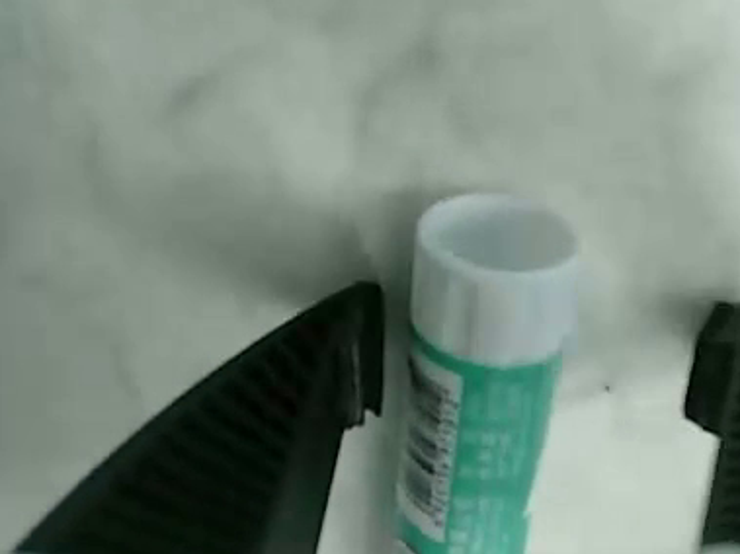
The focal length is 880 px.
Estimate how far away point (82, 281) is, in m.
0.13
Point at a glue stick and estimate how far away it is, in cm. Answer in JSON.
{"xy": [493, 256], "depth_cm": 11.8}
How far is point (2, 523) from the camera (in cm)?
14.9
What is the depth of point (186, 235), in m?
0.13
